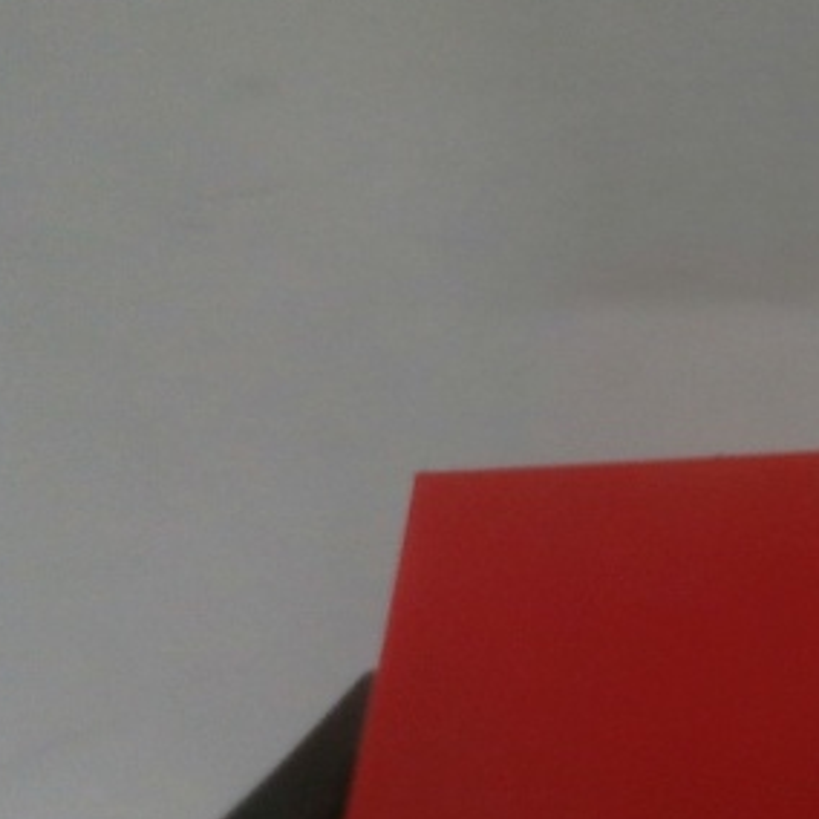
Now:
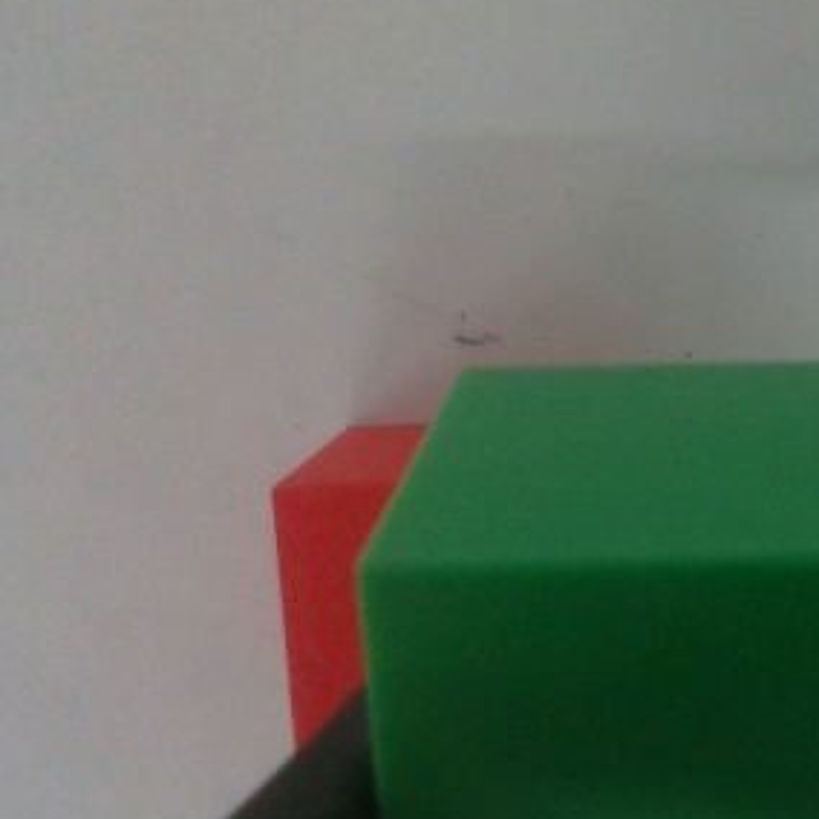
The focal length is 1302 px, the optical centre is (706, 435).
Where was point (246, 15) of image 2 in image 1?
[606, 8]
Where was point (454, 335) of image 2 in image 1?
out of view
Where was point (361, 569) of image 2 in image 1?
moved
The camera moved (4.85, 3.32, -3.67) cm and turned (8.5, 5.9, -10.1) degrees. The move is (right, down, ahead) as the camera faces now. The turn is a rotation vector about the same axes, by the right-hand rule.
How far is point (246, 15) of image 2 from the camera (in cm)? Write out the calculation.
Match in image 1: (606, 8)
Lens distortion: small
Corrected for the turn = (606, 8) rotated by (-8.5, -5.9, 10.1) degrees = (535, 187)
Shift in x = 535 − 246 = 289 px
Pixels from centre = 535 − 706 = -171 px
Depth = (focal length × move right − pixels from centre × move ahead) ÷ shift = (1302 × 4.85 − (-171) × (-3.67)) ÷ 289 = (6314.7 − 627.57) ÷ 289 = 5687.13 ÷ 289 = 19.7 cm
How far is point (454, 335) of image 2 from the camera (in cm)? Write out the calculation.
Match in image 1: out of view, so can't triangulate
Depth by eye ≈ 20.9 cm
